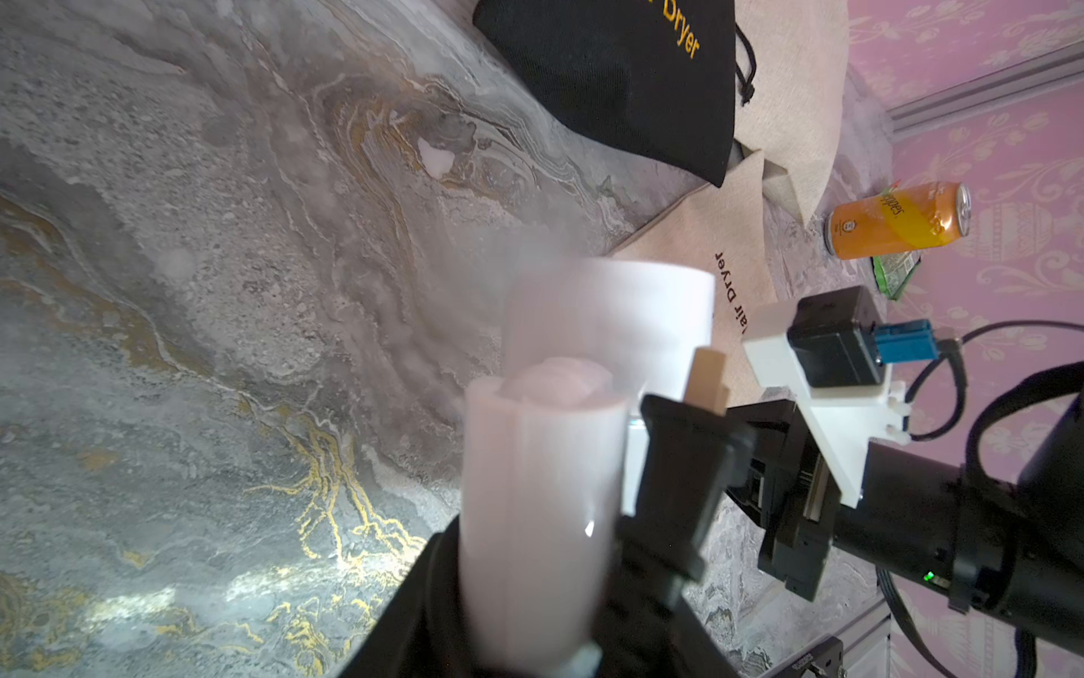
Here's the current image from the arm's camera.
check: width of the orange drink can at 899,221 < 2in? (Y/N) N.
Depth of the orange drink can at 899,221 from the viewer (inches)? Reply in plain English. In camera coordinates, the orange drink can at 899,221 has a depth of 16.4in.
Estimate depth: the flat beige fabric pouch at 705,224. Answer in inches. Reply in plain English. Looking through the camera, the flat beige fabric pouch at 705,224 is about 13.6in away.
